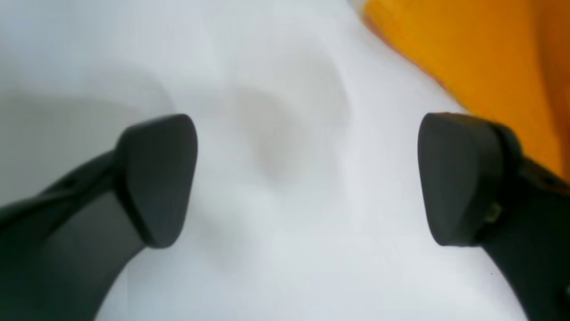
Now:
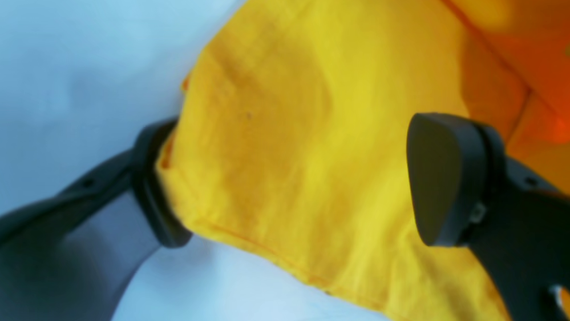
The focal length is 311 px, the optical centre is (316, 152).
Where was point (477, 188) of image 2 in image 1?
on the gripper
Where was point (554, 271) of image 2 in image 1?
on the gripper
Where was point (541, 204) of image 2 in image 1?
on the gripper
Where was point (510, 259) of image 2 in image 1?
on the gripper
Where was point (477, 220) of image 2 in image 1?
on the gripper
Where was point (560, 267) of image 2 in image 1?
on the gripper
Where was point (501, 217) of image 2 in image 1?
on the gripper
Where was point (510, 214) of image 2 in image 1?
on the gripper
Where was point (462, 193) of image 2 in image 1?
on the gripper
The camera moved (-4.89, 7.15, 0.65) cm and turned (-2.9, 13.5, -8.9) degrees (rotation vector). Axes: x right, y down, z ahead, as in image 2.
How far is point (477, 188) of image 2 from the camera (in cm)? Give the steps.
Same point in image 1: it moves with the camera, so can't triangulate
Estimated depth ≈ 7.5 cm
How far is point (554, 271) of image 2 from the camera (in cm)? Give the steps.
Same point in image 1: it moves with the camera, so can't triangulate
Estimated depth ≈ 6.1 cm
